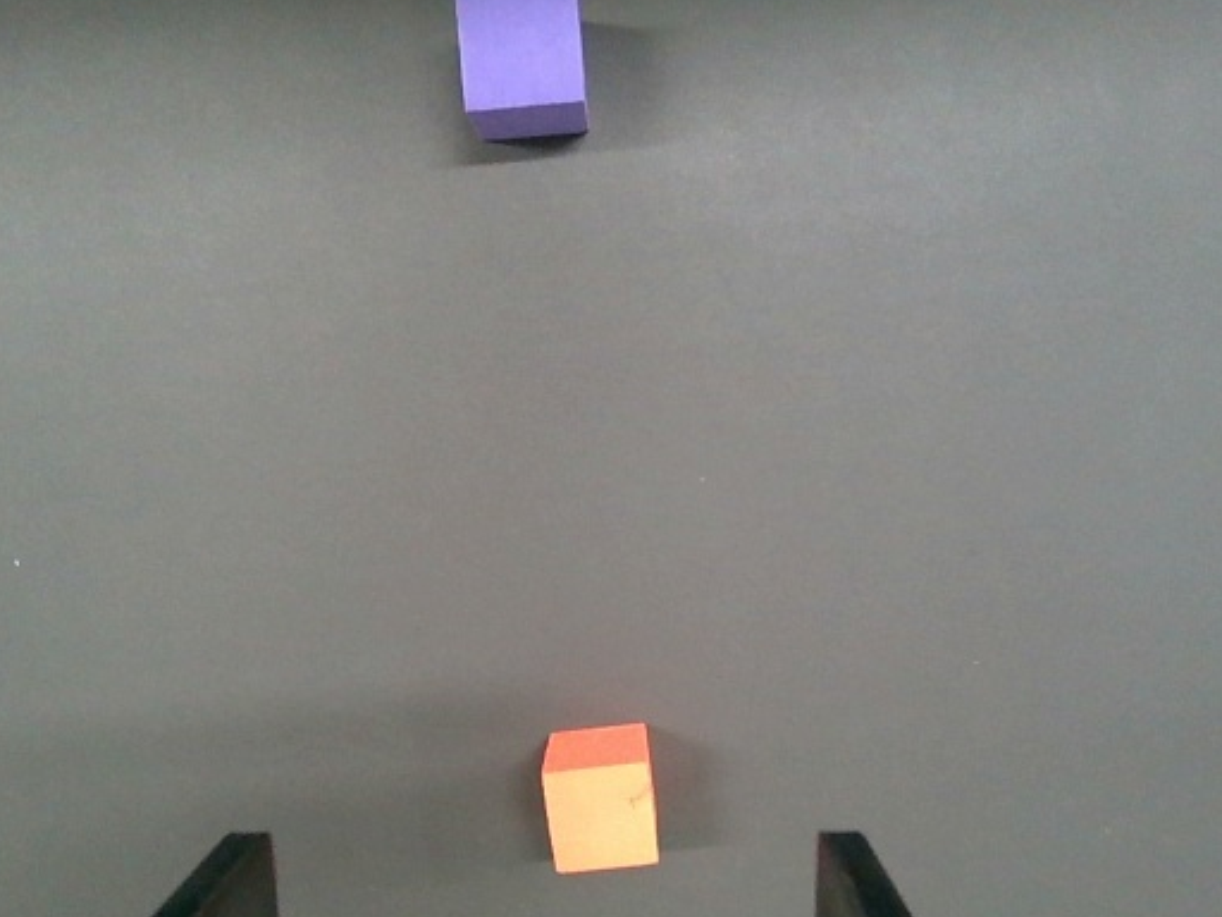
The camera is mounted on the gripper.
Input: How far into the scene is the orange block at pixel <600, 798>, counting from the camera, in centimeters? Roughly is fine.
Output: 53 cm
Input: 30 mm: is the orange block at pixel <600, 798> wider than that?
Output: Yes
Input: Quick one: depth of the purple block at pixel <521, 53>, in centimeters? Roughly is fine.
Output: 46 cm
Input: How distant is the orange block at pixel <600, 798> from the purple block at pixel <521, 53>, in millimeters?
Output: 398 mm
